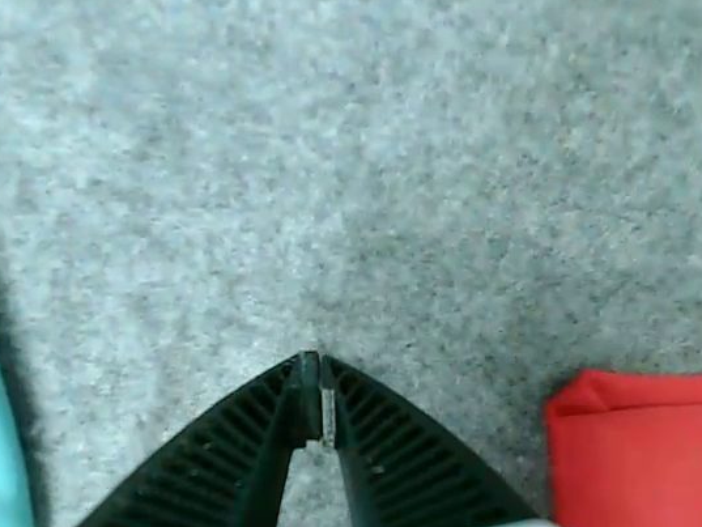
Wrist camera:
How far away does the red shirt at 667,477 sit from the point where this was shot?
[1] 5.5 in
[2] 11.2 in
1
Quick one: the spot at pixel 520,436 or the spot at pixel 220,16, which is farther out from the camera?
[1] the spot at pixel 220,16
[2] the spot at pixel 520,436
2
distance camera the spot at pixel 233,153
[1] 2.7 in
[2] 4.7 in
2
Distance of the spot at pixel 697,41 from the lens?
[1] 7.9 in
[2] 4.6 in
2
